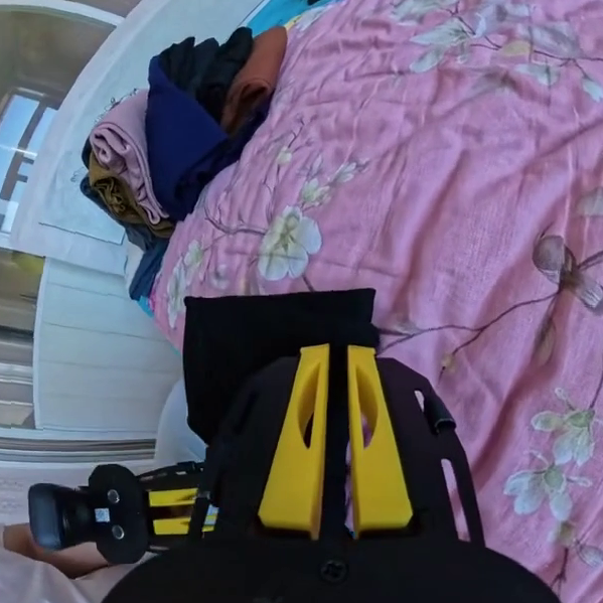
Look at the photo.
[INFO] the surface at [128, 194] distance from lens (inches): 18
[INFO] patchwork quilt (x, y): not in view
